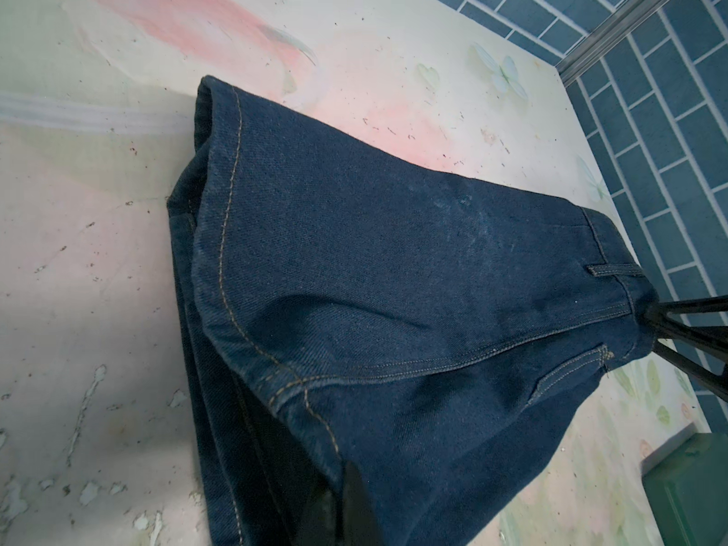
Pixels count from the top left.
Question: Checking: how far is the spot at pixel (x=141, y=437) from my camera right now?
Answer: 13.5 cm

Question: Guess how far the spot at pixel (x=431, y=265) is from the lens.
Answer: 23.1 cm

Question: Guess how far the spot at pixel (x=434, y=297) is from the lens.
Answer: 22.3 cm

Question: Of the two, the denim skirt at pixel (x=382, y=283) and the spot at pixel (x=598, y=93), which is closest to the camera?
Answer: the denim skirt at pixel (x=382, y=283)

Question: In this picture, how far from the camera is the spot at pixel (x=367, y=331)?
Answer: 17.1 cm

Question: What's the range from the camera to the spot at pixel (x=7, y=503)?
Answer: 10.6 cm

